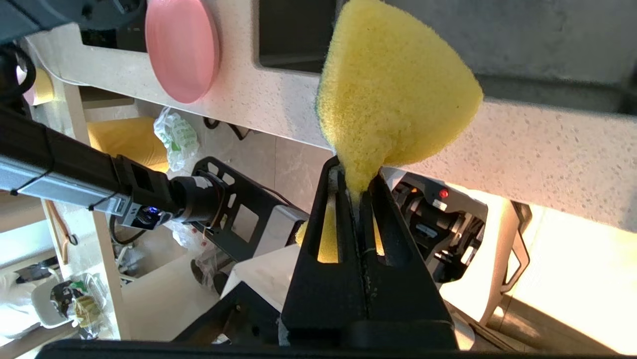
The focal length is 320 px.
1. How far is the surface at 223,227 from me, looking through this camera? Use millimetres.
648 millimetres
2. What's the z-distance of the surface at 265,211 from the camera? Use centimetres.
59.8 centimetres
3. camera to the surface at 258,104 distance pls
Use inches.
20.8 inches
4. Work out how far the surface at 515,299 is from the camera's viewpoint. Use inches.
46.7 inches
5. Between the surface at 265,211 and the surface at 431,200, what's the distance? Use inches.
26.1 inches
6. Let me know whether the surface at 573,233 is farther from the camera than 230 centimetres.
no
